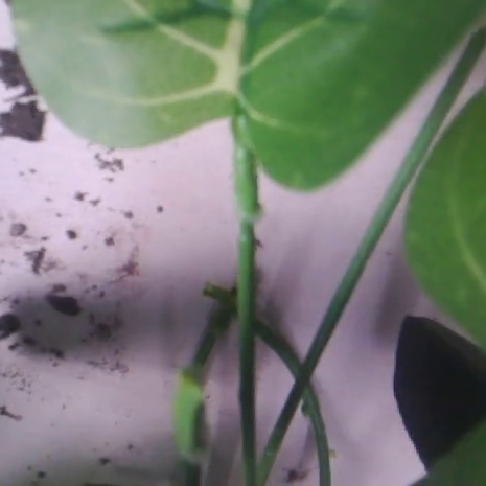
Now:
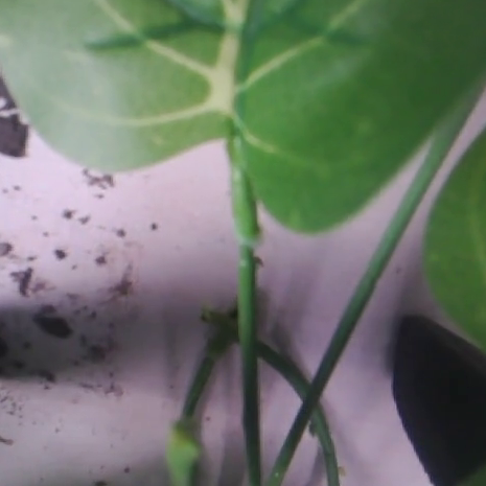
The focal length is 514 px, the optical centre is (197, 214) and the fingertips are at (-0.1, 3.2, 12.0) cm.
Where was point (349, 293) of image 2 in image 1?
[342, 273]
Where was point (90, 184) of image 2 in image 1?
[101, 168]
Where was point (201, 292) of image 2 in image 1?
[203, 273]
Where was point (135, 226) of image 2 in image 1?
[142, 208]
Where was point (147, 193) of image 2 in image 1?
[155, 177]
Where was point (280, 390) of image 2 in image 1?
[273, 370]
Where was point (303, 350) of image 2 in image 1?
[296, 331]
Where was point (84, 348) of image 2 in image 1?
[91, 326]
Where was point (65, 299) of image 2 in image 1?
[75, 278]
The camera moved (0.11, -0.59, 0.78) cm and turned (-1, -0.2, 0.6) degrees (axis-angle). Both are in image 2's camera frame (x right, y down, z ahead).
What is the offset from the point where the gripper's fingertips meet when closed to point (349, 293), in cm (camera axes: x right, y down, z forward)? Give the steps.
In image 1: (342, 273)
Lens distortion: small
With the camera's turn undone = (342, 273) rotated by (1, 0.2, -0.6) degrees = (344, 262)
Parallax in y = 262 - 293 = -31 px
Pixels from centre = 262 - 214 = 48 px
Depth = (focal length * move down - pixels from centre * move ahead) / parallax = (514 * (-0.59) - 48 * 0.78) / (-31) = (-303.26 - 37.44) / (-31) = -340.7 / (-31) = 11.0 cm
Right of the camera = (x - centre x) * depth / focal length = (349 - 197) * 11.0 / 514 = 3.3 cm
Down from the camera = (y - centre y) * depth / focal length = (293 - 214) * 11.0 / 514 = 1.7 cm
Offset = (right, down, depth) - fingertips = (3.3, 1.7, 11.0) - (-0.1, 3.2, 12.0) = (3.4, -1.5, -1.0) cm
Would the fingertips close on that exact spot? no
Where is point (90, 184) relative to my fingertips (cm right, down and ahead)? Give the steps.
In image 1: (101, 168)
Lens distortion: small
With the camera's turn undone = (101, 168) rotated by (1, 0.2, -0.6) degrees = (102, 160)
Parallax in y = 160 - 184 = -24 px
Pixels from centre = 160 - 214 = -54 px
Depth = (focal length * move down - pixels from centre * move ahead) / parallax = (514 * (-0.59) - (-54) * 0.78) / (-24) = (-303.26 - (-42.12)) / (-24) = -261.14 / (-24) = 10.9 cm
Right of the camera = (x - centre x) * depth / focal length = (90 - 197) * 10.9 / 514 = -2.3 cm
Down from the camera = (y - centre y) * depth / focal length = (184 - 214) * 10.9 / 514 = -0.6 cm
Offset = (right, down, depth) - fingertips = (-2.3, -0.6, 10.9) - (-0.1, 3.2, 12.0) = (-2.2, -3.8, -1.1) cm
Would the fingertips close on that exact spot? no
